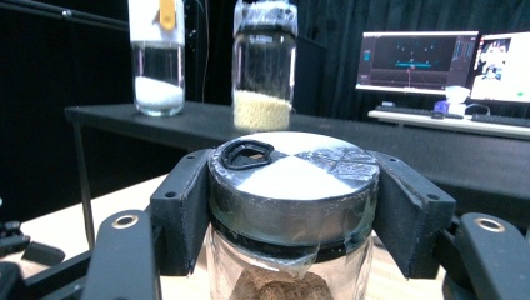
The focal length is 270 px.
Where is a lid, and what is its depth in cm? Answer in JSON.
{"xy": [293, 180], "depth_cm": 7.6}
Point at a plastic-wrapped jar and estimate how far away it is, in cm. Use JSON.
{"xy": [265, 25], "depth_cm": 22.2}
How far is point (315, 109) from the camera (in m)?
2.068
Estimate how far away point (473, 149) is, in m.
0.238
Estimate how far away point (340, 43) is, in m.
2.046
